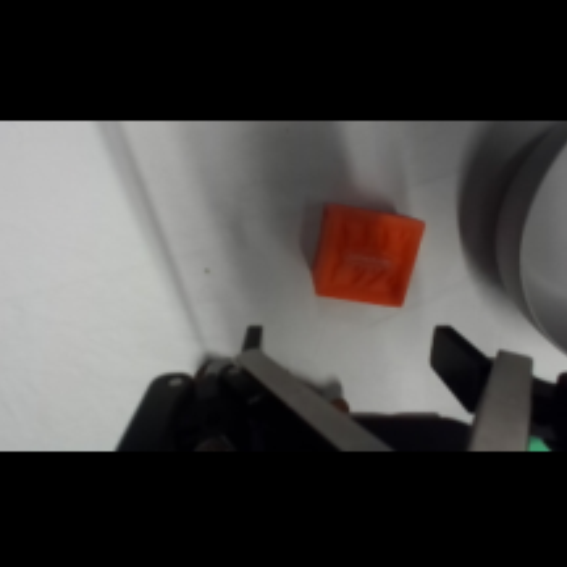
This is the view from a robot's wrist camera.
I'd like the distance from the camera to the red cube seen at <368, 255>. No need to be exact. 19 cm
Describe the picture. An orange-red block sits on a white surface in front of a gripper's open fingers, with part of a round, pale grey object at the right edge.
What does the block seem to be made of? It seems to be made of plastic.
Checking: how far is the red cube seen at <368, 255> from pixel <80, 308>? No need to be exact. 23 cm
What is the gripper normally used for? It is used for grasping and moving objects.
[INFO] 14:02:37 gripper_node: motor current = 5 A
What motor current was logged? 5 A
